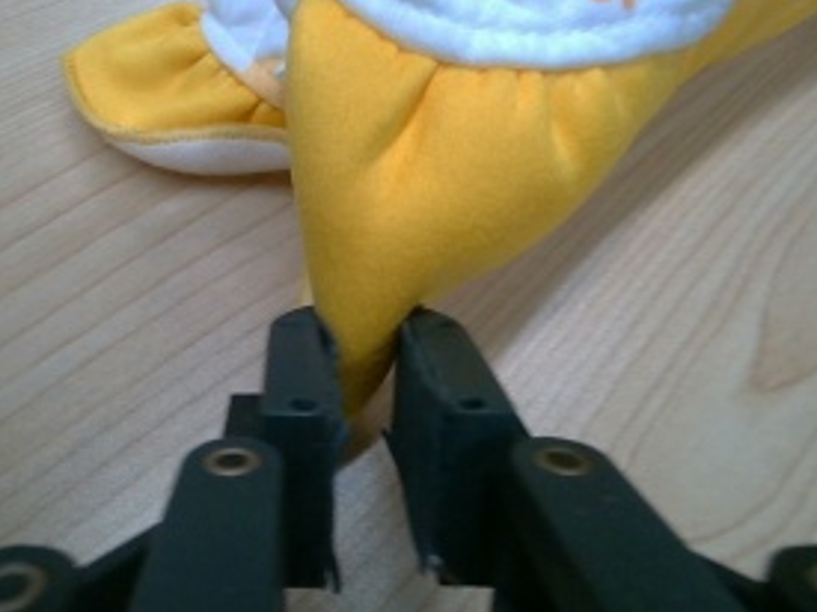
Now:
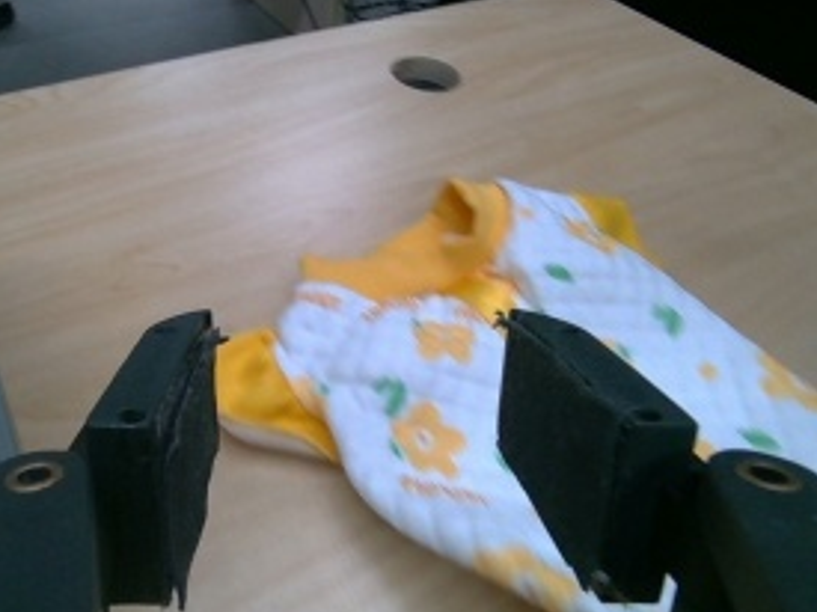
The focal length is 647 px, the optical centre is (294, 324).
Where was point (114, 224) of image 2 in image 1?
out of view
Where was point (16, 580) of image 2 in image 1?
on the gripper
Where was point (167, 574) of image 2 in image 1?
on the gripper
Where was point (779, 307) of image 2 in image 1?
out of view
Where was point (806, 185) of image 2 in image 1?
out of view
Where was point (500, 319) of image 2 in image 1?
out of view
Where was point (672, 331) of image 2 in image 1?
out of view
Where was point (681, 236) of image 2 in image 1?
out of view
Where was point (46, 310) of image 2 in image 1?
out of view
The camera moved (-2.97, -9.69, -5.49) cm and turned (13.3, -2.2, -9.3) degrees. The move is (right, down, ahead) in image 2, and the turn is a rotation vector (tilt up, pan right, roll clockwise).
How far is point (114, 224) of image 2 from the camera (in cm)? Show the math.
Match in image 1: out of view, so can't triangulate
Depth ≈ 32.3 cm
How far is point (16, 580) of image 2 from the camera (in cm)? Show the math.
Match in image 1: it moves with the camera, so can't triangulate
Depth ≈ 5.3 cm
